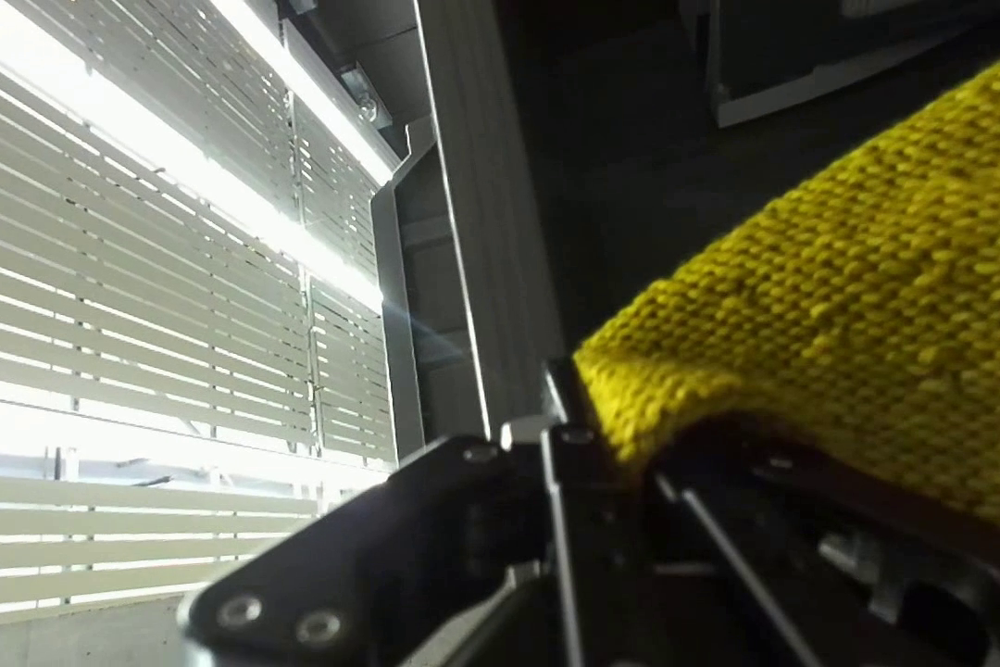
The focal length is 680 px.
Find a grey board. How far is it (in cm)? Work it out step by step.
Location: (501, 213)
Endpoints: (450, 217), (536, 203)
Size in pixels = √((536 - 450)² + (217 - 203)²) = 87 px
True size ≈ 2.5 cm
Depth = focal length × true size / size in pixels = 680 × 2.5 / 87 = 19.5 cm
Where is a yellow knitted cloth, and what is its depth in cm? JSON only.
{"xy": [867, 296], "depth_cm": 12.6}
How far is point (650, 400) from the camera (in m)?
0.127
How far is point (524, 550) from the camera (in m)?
0.125
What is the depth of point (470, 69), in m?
0.203
